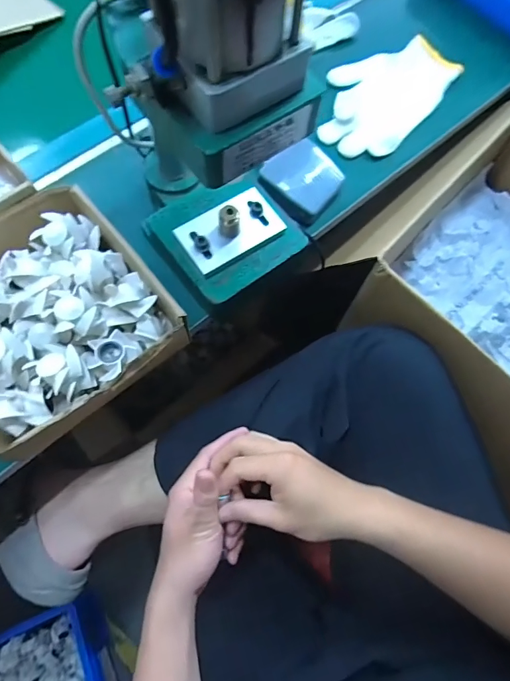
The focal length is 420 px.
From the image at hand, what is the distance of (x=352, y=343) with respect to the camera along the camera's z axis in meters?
0.447

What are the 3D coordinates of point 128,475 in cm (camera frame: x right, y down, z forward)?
(-15.2, 16.2, 50.2)

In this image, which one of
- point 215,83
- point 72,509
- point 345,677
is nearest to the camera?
point 215,83

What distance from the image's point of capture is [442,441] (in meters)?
0.414

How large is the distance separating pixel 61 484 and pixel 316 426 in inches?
13.47

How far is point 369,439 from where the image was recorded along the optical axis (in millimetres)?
418

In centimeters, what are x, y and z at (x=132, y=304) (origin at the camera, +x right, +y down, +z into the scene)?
(-11.2, -3.3, 38.5)

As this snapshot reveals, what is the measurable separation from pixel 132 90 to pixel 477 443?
45.2 cm

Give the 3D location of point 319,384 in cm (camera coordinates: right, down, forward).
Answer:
(6.8, 4.7, 44.4)

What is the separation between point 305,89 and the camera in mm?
272

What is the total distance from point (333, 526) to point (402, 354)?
0.178 meters

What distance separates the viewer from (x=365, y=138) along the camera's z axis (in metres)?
0.533

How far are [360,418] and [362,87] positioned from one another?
0.443 metres

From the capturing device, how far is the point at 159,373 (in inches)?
43.01

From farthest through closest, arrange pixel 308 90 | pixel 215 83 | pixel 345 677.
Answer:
pixel 345 677 → pixel 308 90 → pixel 215 83

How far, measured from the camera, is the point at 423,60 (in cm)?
58.6

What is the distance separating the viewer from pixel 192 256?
1.373 feet

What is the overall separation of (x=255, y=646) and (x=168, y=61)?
0.538 m

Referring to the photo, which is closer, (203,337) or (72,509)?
(72,509)

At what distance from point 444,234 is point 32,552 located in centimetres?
71.2

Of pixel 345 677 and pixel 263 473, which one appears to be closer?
pixel 263 473

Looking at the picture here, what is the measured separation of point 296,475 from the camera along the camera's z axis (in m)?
0.365
